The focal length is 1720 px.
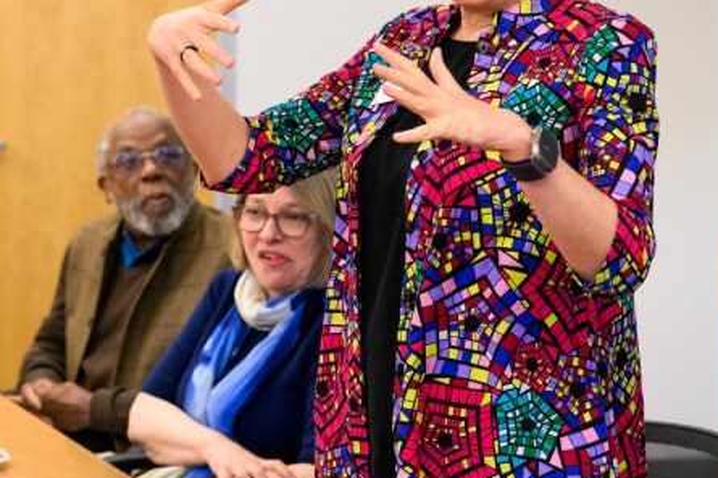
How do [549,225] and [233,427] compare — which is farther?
[233,427]

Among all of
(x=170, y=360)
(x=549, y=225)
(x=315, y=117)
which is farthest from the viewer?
(x=170, y=360)

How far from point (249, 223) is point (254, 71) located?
7.88 feet

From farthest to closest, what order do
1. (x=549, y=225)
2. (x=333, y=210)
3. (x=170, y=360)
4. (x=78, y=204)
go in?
1. (x=78, y=204)
2. (x=170, y=360)
3. (x=333, y=210)
4. (x=549, y=225)

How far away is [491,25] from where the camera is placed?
2.10 m

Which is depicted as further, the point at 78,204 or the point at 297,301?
the point at 78,204

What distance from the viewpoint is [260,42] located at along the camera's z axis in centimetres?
555

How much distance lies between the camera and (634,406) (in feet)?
6.86

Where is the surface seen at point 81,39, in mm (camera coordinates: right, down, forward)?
(-870, -624, 5358)

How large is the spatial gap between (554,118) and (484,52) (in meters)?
0.17

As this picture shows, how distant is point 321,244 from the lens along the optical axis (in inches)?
126

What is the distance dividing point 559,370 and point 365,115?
1.41 feet

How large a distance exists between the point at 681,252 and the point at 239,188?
13.7 ft

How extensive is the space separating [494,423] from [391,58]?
0.45 metres

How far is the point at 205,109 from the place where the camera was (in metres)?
2.16

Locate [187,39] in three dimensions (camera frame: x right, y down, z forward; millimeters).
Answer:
(-206, -240, 2064)

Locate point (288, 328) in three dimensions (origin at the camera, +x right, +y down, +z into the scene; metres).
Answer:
(-0.13, 0.16, 3.11)

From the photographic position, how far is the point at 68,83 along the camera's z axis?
5354 mm

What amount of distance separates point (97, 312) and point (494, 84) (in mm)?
2250

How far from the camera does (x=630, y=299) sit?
2047 millimetres

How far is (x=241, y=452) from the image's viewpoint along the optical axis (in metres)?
3.07

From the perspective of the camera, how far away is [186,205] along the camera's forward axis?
161 inches

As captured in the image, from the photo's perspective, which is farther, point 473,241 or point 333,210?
point 333,210
